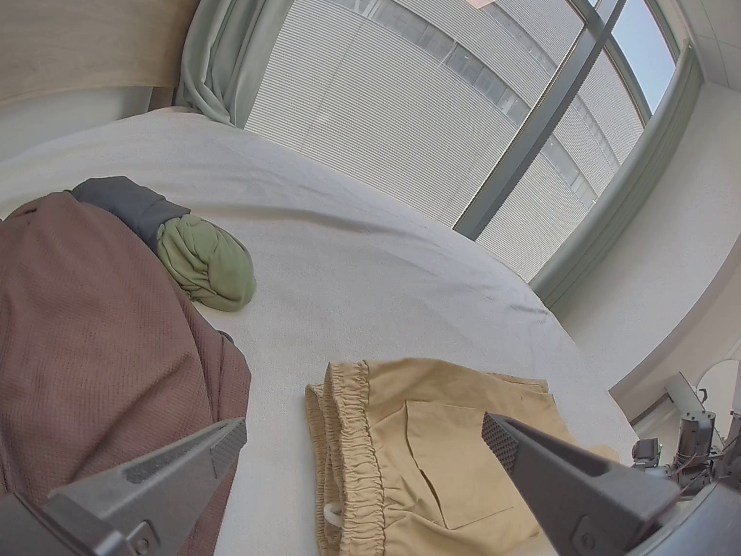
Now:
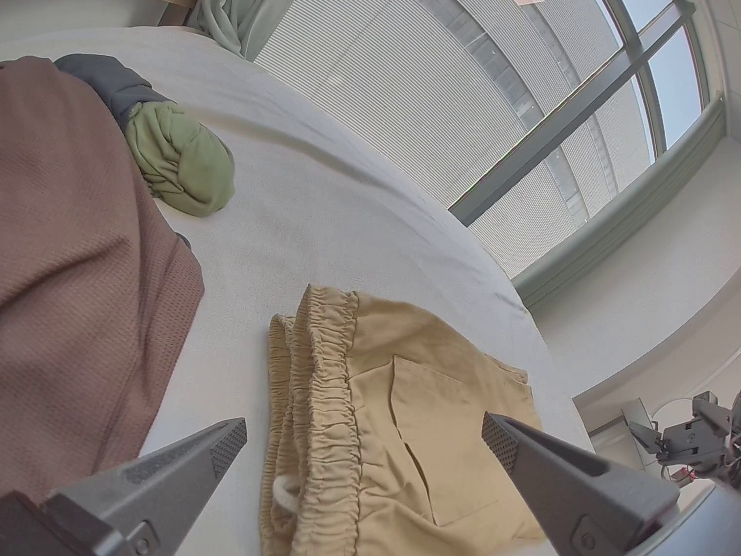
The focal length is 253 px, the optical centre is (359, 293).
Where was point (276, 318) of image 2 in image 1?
[309, 387]
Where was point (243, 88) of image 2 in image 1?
[240, 165]
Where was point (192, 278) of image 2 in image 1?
[241, 368]
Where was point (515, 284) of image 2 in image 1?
[534, 285]
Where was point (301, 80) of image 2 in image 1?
[291, 136]
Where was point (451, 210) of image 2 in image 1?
[457, 227]
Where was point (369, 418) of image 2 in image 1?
[387, 455]
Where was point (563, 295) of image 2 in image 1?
[583, 286]
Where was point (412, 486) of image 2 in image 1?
[424, 501]
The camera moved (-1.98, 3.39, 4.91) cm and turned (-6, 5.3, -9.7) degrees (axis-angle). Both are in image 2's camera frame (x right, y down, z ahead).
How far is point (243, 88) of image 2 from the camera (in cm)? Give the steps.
In image 1: (240, 165)
Lens distortion: too large to triangulate
Estimated depth: about 43.3 cm
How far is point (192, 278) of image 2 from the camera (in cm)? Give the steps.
In image 1: (241, 368)
Lens distortion: too large to triangulate
Estimated depth: about 14.6 cm
